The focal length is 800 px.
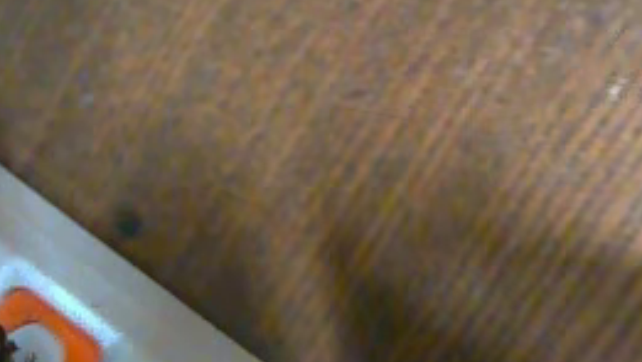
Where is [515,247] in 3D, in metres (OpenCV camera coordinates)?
(0.028, 0.009, 0.115)

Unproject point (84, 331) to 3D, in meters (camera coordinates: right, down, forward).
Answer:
(-0.031, 0.019, 0.112)

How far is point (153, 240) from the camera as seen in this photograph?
129 millimetres

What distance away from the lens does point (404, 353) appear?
121 mm

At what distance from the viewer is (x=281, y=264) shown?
124 mm

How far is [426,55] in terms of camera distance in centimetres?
11.4

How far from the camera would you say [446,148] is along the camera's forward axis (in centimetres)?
11.5

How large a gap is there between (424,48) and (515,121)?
1.7 cm

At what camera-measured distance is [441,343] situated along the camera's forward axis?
12.0 centimetres

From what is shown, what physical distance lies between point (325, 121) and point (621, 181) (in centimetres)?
4.3

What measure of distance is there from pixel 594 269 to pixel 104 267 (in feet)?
0.233

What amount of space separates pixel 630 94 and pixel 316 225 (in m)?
0.050

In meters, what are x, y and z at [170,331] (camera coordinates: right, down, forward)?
(-0.021, 0.021, 0.119)

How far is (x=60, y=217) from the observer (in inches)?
5.05

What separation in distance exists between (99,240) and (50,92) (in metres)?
0.025

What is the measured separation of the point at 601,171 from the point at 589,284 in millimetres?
16

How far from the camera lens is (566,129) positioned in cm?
11.0

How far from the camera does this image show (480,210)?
0.378 ft
